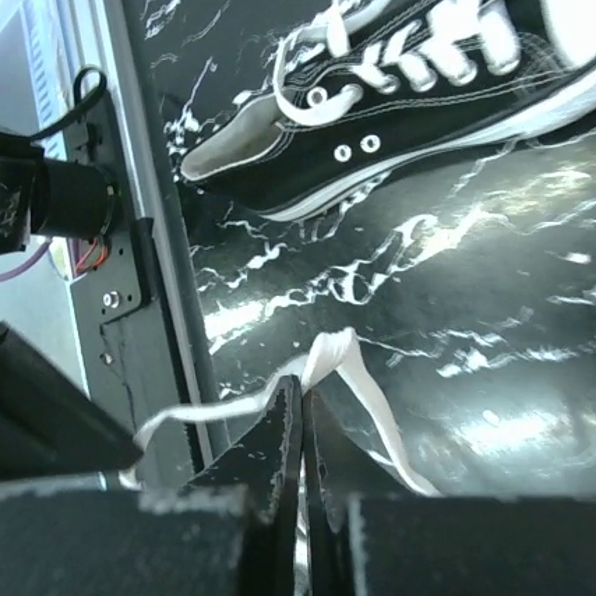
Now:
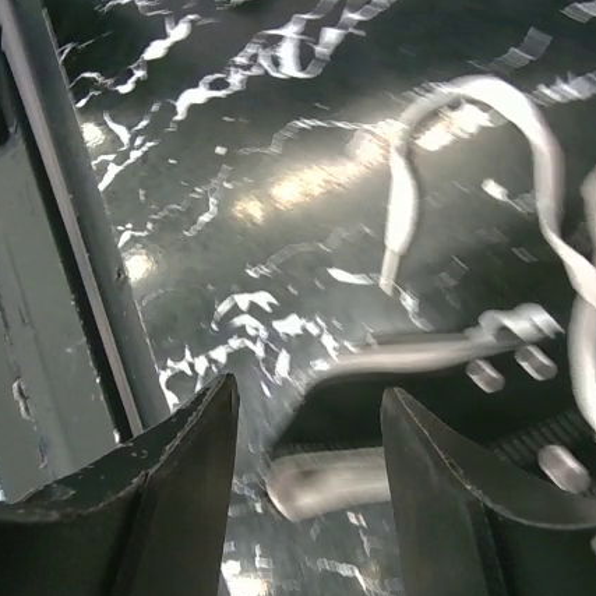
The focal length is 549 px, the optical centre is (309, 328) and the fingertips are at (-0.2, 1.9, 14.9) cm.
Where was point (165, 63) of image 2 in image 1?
[262, 273]
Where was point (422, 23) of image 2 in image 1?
[443, 283]
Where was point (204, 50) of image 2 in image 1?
[290, 270]
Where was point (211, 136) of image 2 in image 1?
[290, 332]
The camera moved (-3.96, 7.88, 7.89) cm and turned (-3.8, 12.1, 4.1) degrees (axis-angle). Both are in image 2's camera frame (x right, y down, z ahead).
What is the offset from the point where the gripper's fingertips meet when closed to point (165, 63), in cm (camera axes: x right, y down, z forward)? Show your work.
In image 1: (262, 273)
Lens distortion: small
Without the rotation = (262, 273) rotated by (3.8, -12.1, -4.1) degrees = (135, 241)
Disparity in y = 241 - 63 = 178 px
Pixels from centre = 241 - 328 = -87 px
Depth = (focal length * move down - pixels from centre * move ahead) / disparity = (549 * 7.88 - (-87) * 7.89) / 178 = (4326.12 - (-686.43)) / 178 = 5012.55 / 178 = 28.2 cm
Right of the camera ~ -7.5 cm
Down from the camera ~ -13.8 cm
From the fingertips = (right, down, depth) - fingertips = (-7.5, -13.8, 28.2) - (-0.2, 1.9, 14.9) = (-7.3, -15.7, 13.3) cm
Between the fingers? no
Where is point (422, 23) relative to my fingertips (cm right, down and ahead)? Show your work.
In image 1: (443, 283)
Lens distortion: small
Without the rotation = (443, 283) rotated by (3.8, -12.1, -4.1) degrees = (320, 243)
Disparity in y = 243 - 23 = 220 px
Pixels from centre = 243 - 328 = -85 px
Depth = (focal length * move down - pixels from centre * move ahead) / disparity = (549 * 7.88 - (-85) * 7.89) / 220 = (4326.12 - (-670.65)) / 220 = 4996.77 / 220 = 22.7 cm
Right of the camera ~ 4.7 cm
Down from the camera ~ -12.8 cm
From the fingertips = (right, down, depth) - fingertips = (4.7, -12.8, 22.7) - (-0.2, 1.9, 14.9) = (4.9, -14.7, 7.8) cm
Between the fingers? no
